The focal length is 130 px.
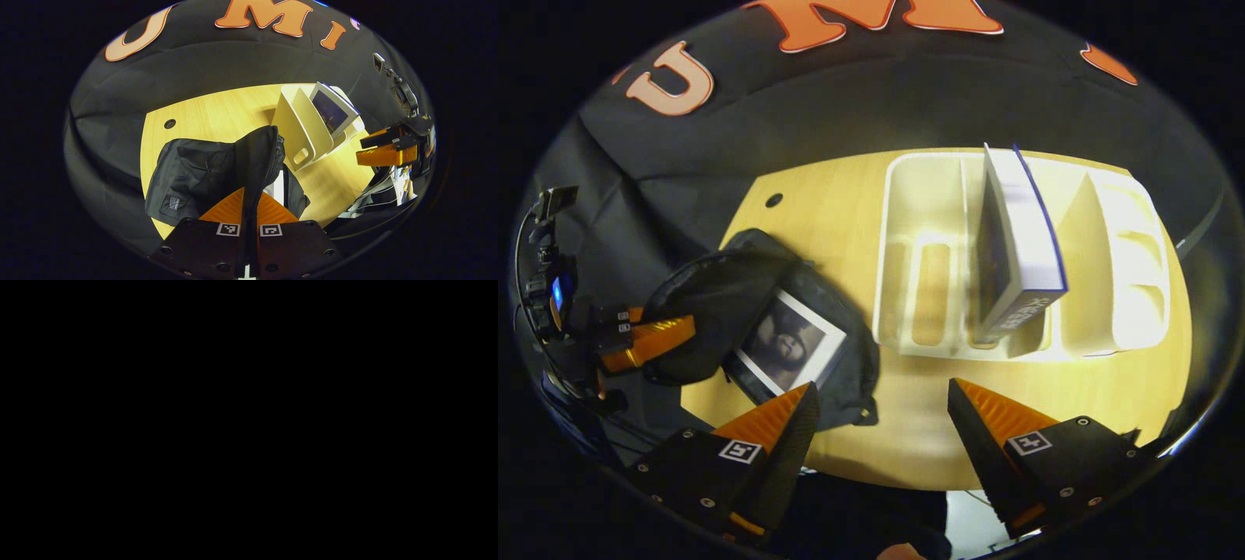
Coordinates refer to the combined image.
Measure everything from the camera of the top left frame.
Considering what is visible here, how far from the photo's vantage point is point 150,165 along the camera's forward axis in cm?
35.3

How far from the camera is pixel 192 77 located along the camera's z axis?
0.398 meters

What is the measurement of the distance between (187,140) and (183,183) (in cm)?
14.9

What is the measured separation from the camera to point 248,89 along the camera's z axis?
1.966 ft

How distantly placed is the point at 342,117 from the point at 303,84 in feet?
1.736

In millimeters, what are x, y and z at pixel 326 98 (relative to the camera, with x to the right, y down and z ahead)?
(238, -152, 301)

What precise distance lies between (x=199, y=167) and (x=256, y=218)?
0.283 metres

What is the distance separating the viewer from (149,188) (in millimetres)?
226

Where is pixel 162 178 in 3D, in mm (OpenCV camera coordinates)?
(-227, 107, 263)

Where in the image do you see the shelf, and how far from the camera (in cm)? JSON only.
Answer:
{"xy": [301, 128], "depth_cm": 29.1}

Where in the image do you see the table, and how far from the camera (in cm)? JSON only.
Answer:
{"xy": [213, 112], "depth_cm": 50.1}

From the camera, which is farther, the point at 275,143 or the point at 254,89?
the point at 254,89

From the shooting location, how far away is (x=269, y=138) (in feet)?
0.439

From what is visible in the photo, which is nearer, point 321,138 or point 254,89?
point 321,138

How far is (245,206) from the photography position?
3.87 inches

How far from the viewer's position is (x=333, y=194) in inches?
13.57

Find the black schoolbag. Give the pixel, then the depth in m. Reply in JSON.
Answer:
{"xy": [186, 175], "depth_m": 0.302}

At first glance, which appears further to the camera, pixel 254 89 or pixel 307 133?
pixel 254 89

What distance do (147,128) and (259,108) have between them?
53.5 centimetres

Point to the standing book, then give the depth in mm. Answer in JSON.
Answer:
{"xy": [333, 110], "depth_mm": 298}

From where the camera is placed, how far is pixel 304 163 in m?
0.329
